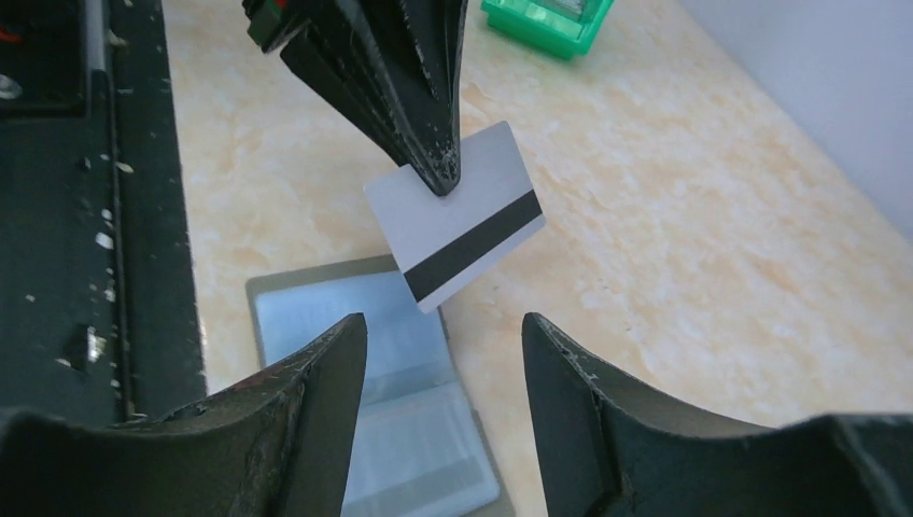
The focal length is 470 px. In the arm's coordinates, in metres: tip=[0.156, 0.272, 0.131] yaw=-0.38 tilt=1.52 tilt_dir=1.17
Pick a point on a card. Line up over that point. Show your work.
Card: pixel (451, 234)
Where the gripper would land: (379, 428)
Error right in the image ~ 0.006 m
Error up in the image ~ 0.050 m
Image right, in the arm's axes = (cos(yaw), sin(yaw)) = (cos(-0.38), sin(-0.38)) = (0.929, -0.371)
Image up, in the arm's axes = (-sin(yaw), cos(yaw)) = (0.371, 0.929)
Move = error right * image right + error up * image up = 0.006 * (0.929, -0.371) + 0.050 * (0.371, 0.929) = (0.024, 0.044) m
Target = tip + move = (0.156, 0.272) + (0.024, 0.044) = (0.180, 0.316) m
Distance to move = sqrt(0.024**2 + 0.044**2) = 0.050 m
Lined up already (within 0.02 m)? 0.050 >= 0.02, so no
